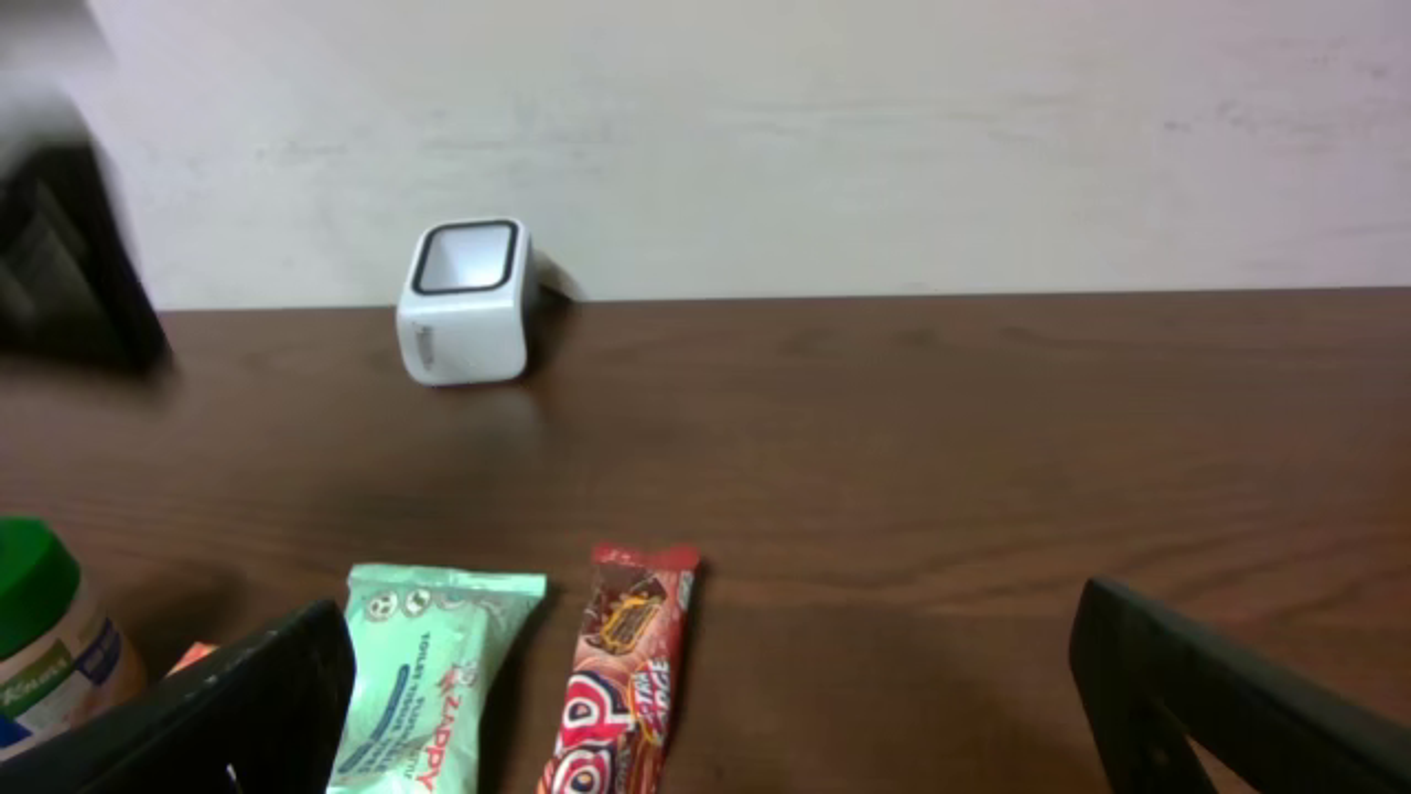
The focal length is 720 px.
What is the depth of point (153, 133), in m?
0.590
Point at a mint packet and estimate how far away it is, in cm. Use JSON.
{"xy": [424, 676], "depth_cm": 26.3}
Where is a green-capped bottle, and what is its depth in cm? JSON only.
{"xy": [40, 629], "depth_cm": 24.8}
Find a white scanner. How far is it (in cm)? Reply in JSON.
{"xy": [466, 298], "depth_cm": 47.9}
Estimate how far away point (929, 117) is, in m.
0.505
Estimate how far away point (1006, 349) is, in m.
0.487
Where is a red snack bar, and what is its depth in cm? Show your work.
Location: (622, 676)
Endpoints: (574, 660), (679, 685)
Apparent size = √((679 - 574)² + (685 - 660)²) = 108 px
Actual size ≈ 4.1 cm
Depth = focal length · actual size / apparent size = 720 · 4.1 / 108 = 27.3 cm
